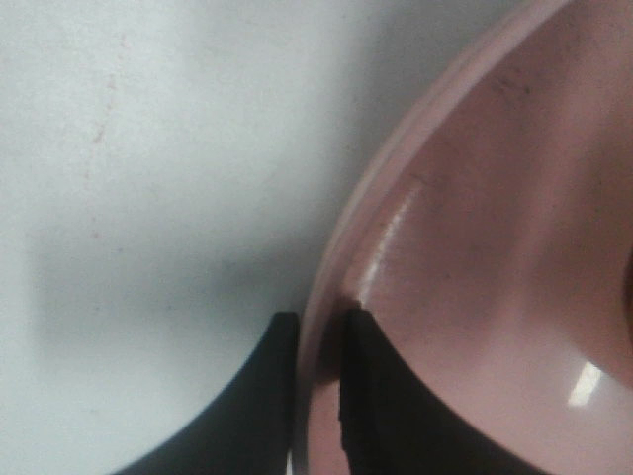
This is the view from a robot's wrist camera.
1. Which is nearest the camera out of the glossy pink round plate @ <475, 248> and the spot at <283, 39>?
The spot at <283, 39> is the nearer one.
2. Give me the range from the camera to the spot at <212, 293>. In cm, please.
Looks like 11.7 centimeters.
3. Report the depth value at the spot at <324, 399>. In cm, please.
11.8 centimeters, roughly.
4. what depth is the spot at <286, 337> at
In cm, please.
Maybe 10.1 centimeters.
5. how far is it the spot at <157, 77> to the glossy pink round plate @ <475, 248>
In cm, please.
That's roughly 8.2 centimeters.
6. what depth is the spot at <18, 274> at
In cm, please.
The camera is 10.9 centimeters from the spot at <18, 274>.
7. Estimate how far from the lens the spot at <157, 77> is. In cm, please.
Depth: 10.1 centimeters.
